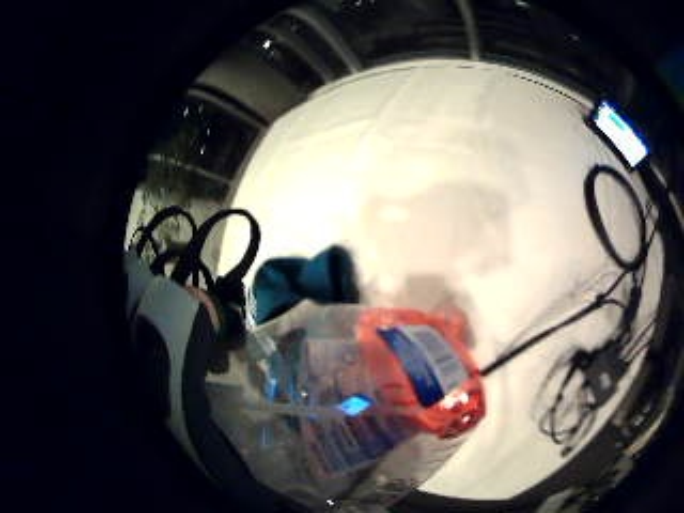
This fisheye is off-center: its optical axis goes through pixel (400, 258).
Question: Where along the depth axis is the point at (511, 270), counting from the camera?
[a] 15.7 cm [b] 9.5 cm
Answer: a

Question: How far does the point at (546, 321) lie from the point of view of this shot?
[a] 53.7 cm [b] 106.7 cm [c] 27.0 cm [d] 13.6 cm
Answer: d

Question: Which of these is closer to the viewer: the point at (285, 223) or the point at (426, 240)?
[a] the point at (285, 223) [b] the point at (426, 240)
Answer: b

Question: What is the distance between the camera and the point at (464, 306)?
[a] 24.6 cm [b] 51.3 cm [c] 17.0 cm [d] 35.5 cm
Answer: c

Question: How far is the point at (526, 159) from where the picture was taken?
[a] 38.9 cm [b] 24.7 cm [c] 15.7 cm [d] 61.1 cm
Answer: c

